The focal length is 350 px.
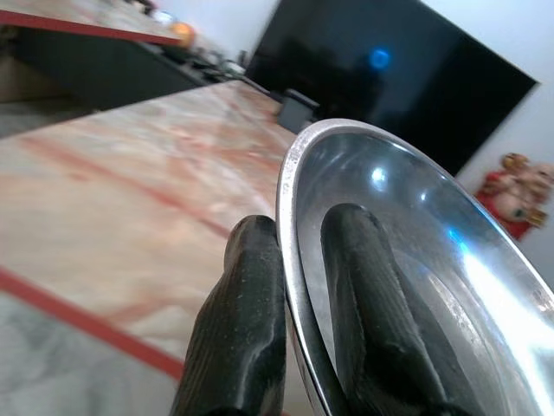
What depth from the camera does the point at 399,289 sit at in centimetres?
6.5

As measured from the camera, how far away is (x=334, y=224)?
0.090 m

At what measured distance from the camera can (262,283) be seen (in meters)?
0.067

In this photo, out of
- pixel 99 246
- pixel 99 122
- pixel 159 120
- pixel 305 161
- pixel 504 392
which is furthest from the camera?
pixel 159 120

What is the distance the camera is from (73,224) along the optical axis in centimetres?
25.6

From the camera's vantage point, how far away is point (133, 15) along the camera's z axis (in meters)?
0.965

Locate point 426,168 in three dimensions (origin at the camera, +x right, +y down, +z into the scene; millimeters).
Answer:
(83, -22, 197)

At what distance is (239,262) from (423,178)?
157 millimetres

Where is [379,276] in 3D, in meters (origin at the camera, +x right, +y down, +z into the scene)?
(0.019, 0.013, 0.066)

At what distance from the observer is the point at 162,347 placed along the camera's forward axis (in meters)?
0.210

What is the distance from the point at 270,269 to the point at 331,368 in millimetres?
23

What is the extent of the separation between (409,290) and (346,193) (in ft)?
0.343

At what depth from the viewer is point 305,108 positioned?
81.0 cm

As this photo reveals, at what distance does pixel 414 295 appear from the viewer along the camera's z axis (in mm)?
66

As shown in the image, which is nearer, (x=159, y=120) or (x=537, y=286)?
(x=537, y=286)

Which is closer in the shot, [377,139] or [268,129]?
[377,139]

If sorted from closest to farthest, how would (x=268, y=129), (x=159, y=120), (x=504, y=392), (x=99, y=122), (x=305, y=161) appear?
(x=305, y=161) < (x=504, y=392) < (x=99, y=122) < (x=159, y=120) < (x=268, y=129)

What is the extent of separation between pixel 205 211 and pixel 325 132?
23.8 cm

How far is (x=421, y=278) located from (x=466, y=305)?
3.3 centimetres

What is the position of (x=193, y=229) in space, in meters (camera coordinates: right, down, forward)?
(-0.080, 0.021, 0.324)

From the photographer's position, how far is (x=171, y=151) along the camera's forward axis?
427mm

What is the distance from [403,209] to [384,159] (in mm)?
32
